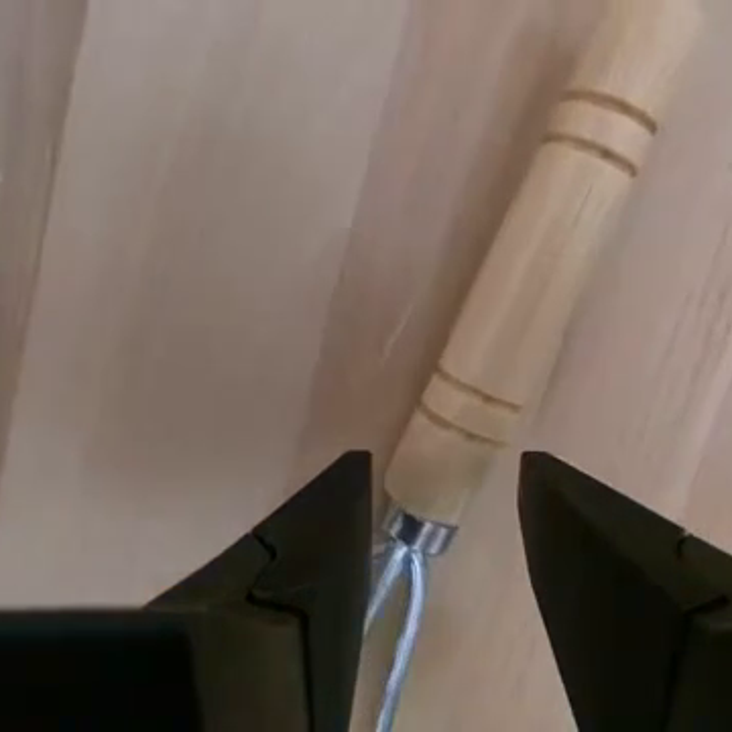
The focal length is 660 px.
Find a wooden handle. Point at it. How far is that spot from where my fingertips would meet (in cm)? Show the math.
Where the fingertips would meet: at (450, 487), depth ≈ 11.0 cm
Wooden handle: at (503, 344), depth ≈ 11.1 cm
Forward = object depth - fingertip depth = 11.1 - 11.0 = 0.1 cm
Right of the fingertips ≈ 0.9 cm
Down from the fingertips ≈ -2.4 cm
Total distance = √(forward² + right² + down²) = √(0.1² + 0.9² + (-2.4)²) = 2.6 cm
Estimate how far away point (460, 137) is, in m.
0.115
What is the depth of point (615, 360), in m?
0.137
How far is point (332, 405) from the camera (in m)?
0.120
